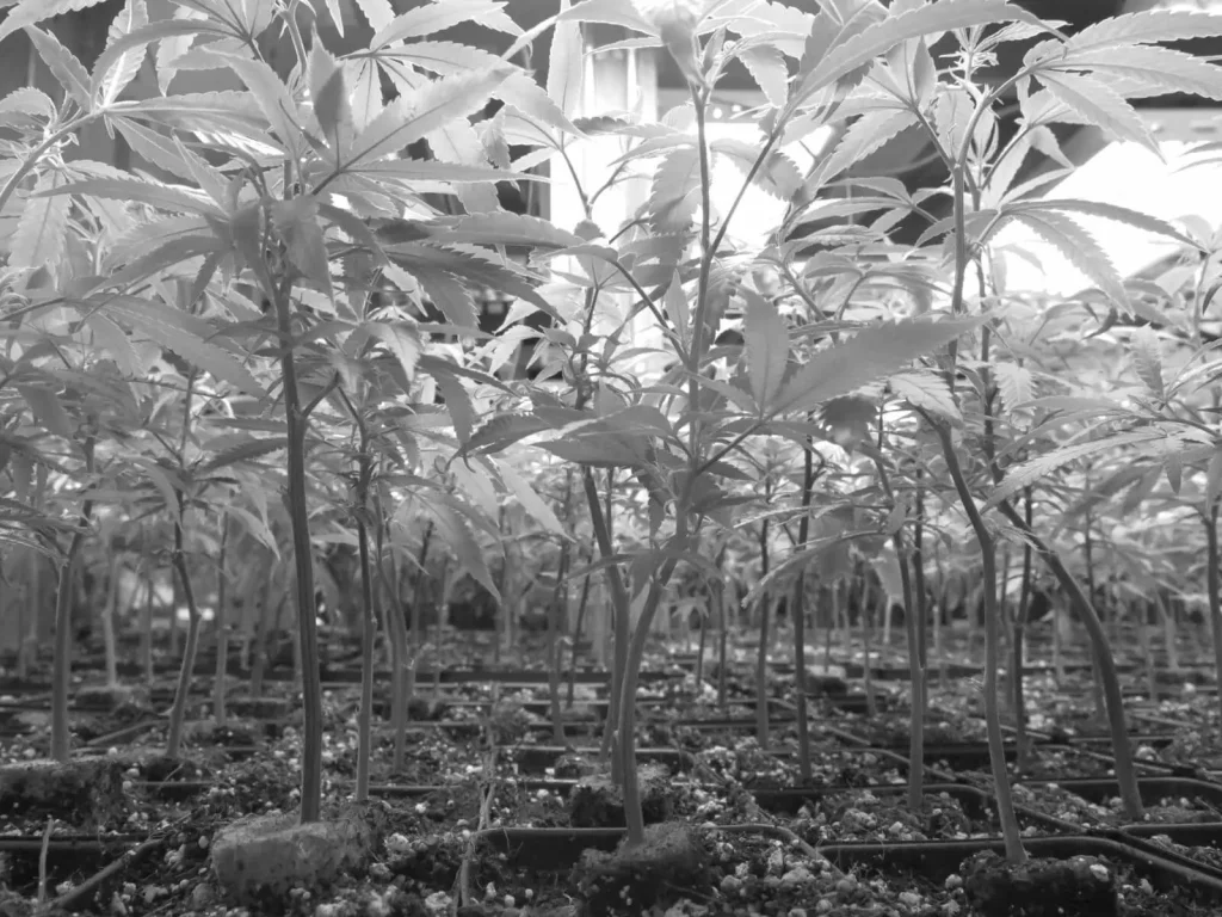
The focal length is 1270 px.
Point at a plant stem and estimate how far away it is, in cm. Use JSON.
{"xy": [302, 571], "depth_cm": 34.7}
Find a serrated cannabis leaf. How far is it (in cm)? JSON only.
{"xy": [865, 359], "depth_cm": 29.9}
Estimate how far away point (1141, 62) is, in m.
0.326
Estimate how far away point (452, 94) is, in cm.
30.9
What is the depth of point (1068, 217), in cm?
34.8
